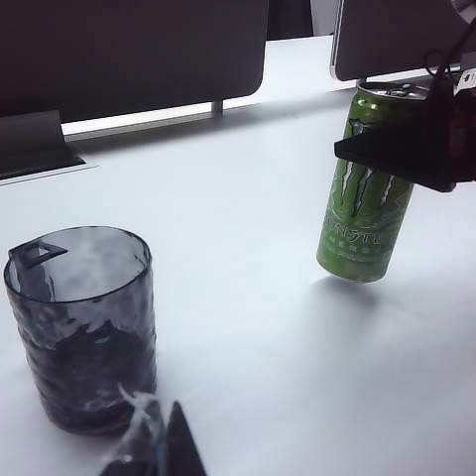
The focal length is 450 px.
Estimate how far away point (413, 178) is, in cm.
28.1
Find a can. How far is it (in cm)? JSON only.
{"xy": [364, 217], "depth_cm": 32.8}
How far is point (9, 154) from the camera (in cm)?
64.7
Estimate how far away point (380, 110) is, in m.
0.300
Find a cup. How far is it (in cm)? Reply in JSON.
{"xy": [83, 327], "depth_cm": 22.1}
